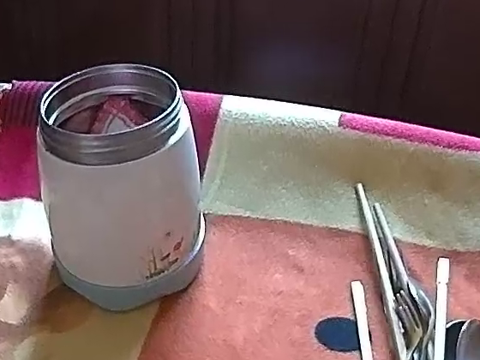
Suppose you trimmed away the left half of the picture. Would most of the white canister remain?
no
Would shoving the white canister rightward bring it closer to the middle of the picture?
yes
